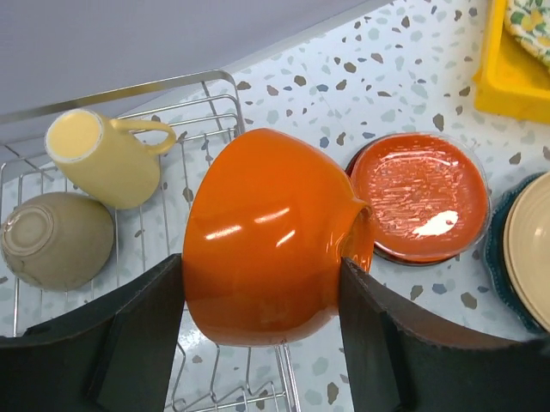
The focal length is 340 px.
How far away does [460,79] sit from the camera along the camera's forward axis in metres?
0.439

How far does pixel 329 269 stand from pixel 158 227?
322mm

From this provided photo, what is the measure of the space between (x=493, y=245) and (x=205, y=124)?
36.9 centimetres

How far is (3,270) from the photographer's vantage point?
405 millimetres

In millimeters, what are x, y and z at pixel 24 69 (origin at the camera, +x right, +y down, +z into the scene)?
(-275, -150, 356)

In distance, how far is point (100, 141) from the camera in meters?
0.301

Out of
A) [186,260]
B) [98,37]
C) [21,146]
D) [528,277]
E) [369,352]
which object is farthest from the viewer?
[21,146]

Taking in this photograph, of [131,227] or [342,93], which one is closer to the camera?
[131,227]

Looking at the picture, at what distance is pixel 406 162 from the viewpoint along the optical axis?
388 millimetres

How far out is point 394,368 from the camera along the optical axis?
0.246ft

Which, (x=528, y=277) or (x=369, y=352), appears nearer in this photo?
(x=369, y=352)

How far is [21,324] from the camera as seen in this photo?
385mm

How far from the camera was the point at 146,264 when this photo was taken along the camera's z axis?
1.298ft

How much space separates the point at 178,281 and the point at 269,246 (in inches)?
1.49

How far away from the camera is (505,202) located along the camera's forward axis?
35.9 centimetres

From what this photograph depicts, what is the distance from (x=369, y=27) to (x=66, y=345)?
20.73 inches

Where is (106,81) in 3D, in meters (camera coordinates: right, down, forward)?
(-0.218, -0.159, 0.416)

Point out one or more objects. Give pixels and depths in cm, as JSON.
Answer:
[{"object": "orange bowl", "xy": [266, 240], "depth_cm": 12.5}, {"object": "teal plate", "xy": [493, 257], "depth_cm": 34.6}, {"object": "orange plate", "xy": [417, 197], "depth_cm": 37.8}, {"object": "grey bowl", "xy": [56, 240], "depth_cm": 32.5}, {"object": "rack", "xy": [129, 90], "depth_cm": 33.6}]
